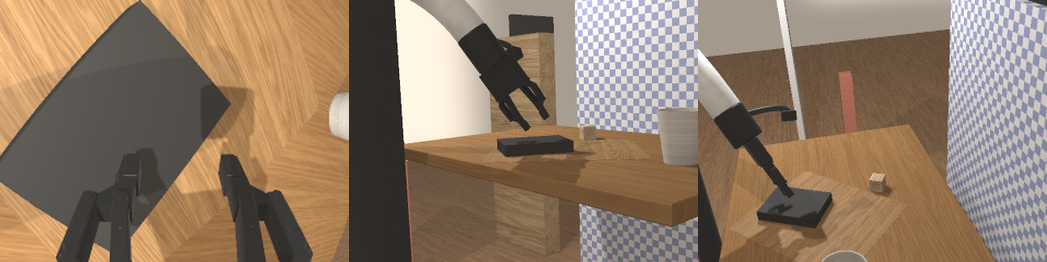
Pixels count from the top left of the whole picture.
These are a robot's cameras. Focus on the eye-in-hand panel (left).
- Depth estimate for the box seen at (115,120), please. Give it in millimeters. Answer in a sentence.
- The box seen at (115,120) appears at a camera distance of 179 millimetres.
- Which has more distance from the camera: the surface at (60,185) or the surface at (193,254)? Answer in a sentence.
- Of the surface at (193,254) and the surface at (60,185), the more remote from the camera is the surface at (193,254).
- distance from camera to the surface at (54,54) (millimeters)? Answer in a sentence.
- The z-distance from the camera to the surface at (54,54) is 175 millimetres.
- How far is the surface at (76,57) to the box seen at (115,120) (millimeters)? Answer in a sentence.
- The direct distance between the surface at (76,57) and the box seen at (115,120) works out to 51 millimetres.
